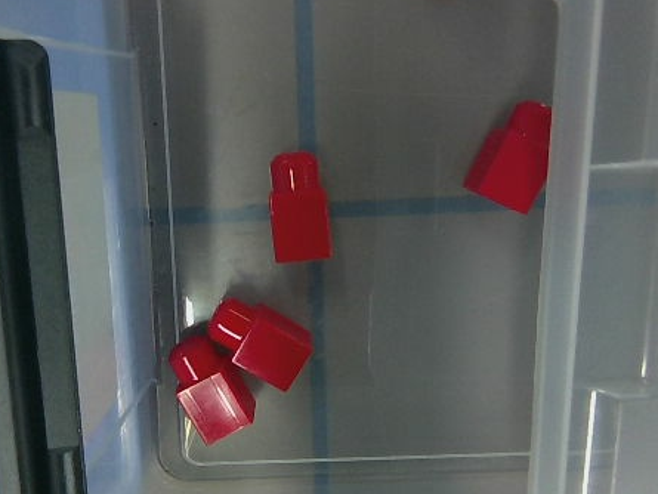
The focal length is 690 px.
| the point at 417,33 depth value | 39.1 cm |
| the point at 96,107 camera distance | 32.0 cm |
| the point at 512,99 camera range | 40.3 cm |
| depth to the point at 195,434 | 42.5 cm |
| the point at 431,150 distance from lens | 40.4 cm |
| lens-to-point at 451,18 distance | 39.1 cm |
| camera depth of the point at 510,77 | 40.0 cm |
